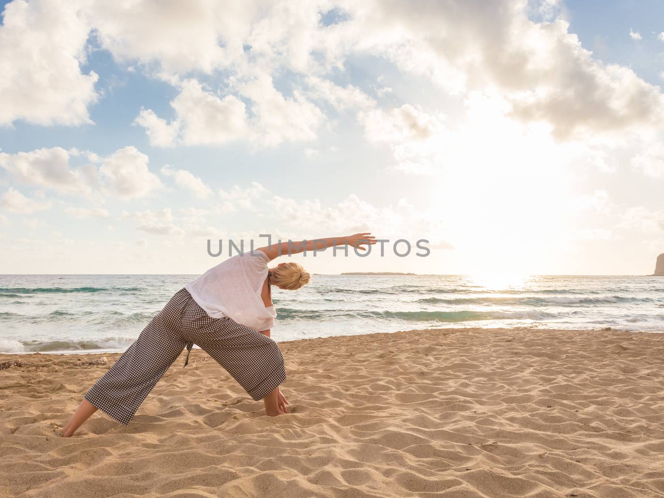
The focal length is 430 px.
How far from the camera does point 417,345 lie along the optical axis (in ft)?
28.8

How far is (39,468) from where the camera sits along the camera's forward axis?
2724 millimetres

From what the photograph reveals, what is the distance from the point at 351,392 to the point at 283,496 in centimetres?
267

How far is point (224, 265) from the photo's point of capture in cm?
341

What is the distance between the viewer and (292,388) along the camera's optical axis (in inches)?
206

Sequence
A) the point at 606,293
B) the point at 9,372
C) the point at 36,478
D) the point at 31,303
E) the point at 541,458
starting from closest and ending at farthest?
the point at 36,478
the point at 541,458
the point at 9,372
the point at 31,303
the point at 606,293

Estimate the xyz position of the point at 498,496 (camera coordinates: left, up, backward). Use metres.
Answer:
(-0.96, -1.44, -2.54)

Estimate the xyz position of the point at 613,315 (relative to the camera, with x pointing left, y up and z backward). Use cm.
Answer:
(-1112, -267, -1742)

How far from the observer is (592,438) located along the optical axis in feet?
11.5

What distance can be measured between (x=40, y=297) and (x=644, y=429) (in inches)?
1086

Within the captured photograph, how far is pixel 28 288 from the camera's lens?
2951cm

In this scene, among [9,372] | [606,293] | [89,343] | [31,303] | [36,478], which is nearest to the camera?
[36,478]

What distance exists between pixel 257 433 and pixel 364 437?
0.86 m

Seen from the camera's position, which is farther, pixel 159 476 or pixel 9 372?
pixel 9 372

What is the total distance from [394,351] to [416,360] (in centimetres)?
108

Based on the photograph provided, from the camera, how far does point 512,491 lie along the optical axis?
2599mm

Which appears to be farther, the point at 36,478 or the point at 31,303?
the point at 31,303

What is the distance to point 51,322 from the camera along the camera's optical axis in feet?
47.2

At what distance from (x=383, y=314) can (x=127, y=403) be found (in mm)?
15471

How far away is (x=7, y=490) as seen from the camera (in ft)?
7.93

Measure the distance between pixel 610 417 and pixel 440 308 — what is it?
17.6 meters

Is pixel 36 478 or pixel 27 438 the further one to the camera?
pixel 27 438

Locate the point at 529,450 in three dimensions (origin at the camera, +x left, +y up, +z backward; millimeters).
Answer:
(-1449, -1484, -3223)
